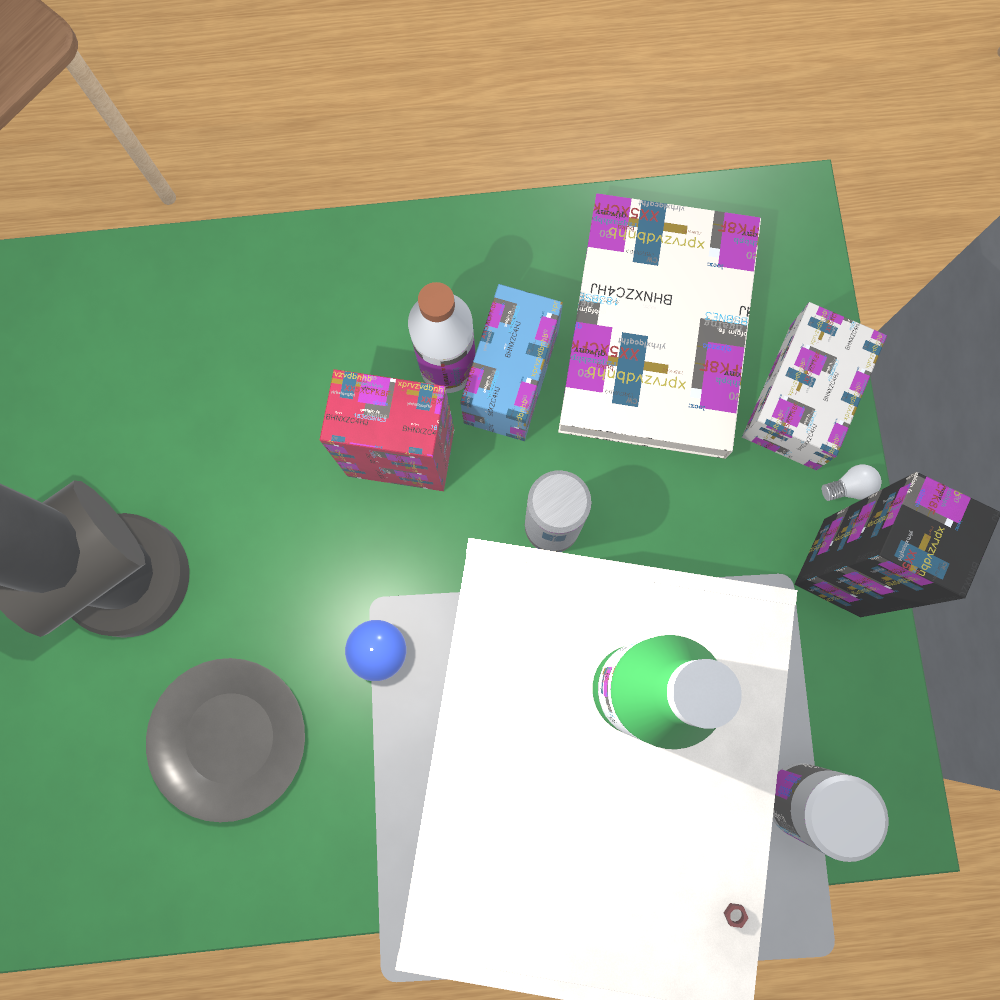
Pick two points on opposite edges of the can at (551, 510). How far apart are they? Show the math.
Physical span ≈ 5.0 cm
Opposite edges: (527, 506), (587, 516)
Apparent span = sqrt((587 - 527)^2 + (516 - 506)^2) = 61 px
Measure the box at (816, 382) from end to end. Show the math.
Physical span ≈ 14.0 cm
Opposite edges: (785, 456), (844, 317)
Apparent span = sqrt((844 - 785)^2 + (456 - 317)^2) = 151 px
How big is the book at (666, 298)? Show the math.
Physical span ≈ 24.5 cm
Opposite edges: (644, 445), (681, 206)
Apparent span = sqrt((681 - 644)^2 + (445 - 206)^2) = 242 px
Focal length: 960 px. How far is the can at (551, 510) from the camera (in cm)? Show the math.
Depth = focal length * physical span / apparent span = 960 * 5.0 / 61 = 78.7 cm
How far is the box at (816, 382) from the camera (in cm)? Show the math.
Depth = focal length * physical span / apparent span = 960 * 14.0 / 151 = 89.0 cm
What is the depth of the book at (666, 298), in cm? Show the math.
Depth = focal length * physical span / apparent span = 960 * 24.5 / 242 = 97.2 cm
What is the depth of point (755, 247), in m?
0.944
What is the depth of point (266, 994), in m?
1.565
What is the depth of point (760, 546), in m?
0.919
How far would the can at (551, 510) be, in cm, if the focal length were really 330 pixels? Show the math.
Depth = focal length * physical span / apparent span = 330 * 5.0 / 61 = 27.0 cm
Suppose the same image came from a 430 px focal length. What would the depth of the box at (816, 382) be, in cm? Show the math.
Depth = focal length * physical span / apparent span = 430 * 14.0 / 151 = 39.9 cm
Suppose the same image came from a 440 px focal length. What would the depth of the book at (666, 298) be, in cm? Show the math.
Depth = focal length * physical span / apparent span = 440 * 24.5 / 242 = 44.5 cm
